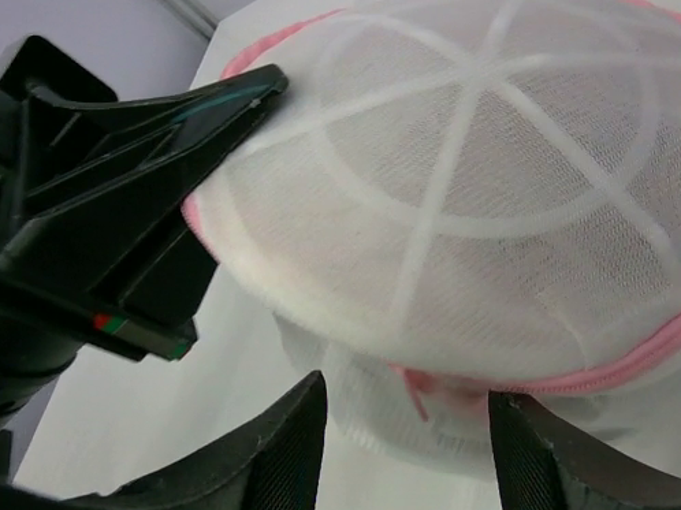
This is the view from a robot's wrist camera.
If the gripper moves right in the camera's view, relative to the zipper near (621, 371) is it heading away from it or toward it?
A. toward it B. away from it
A
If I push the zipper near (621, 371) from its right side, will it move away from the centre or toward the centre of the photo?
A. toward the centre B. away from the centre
A
